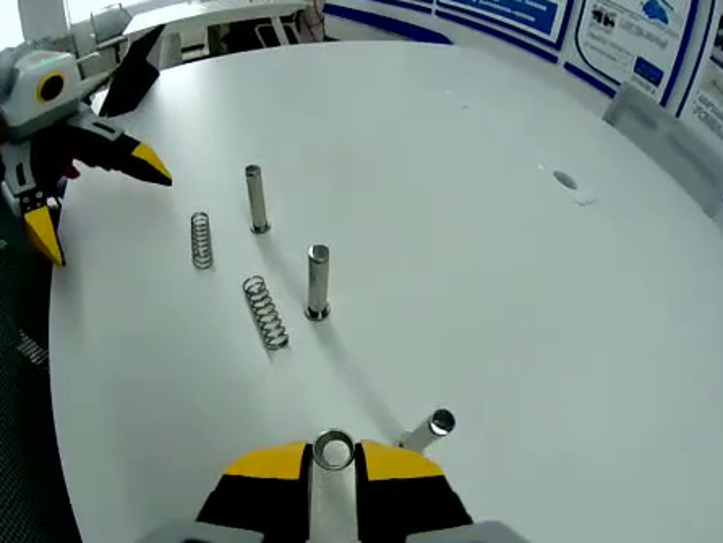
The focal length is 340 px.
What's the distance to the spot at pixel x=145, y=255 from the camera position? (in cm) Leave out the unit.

24.0

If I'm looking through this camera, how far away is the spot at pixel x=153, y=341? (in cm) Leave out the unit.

19.5

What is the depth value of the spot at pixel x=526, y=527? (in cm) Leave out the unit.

14.4

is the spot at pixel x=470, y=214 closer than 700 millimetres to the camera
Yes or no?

yes

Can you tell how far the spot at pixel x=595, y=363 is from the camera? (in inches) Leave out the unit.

8.8

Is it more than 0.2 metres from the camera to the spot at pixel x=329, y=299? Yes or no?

yes

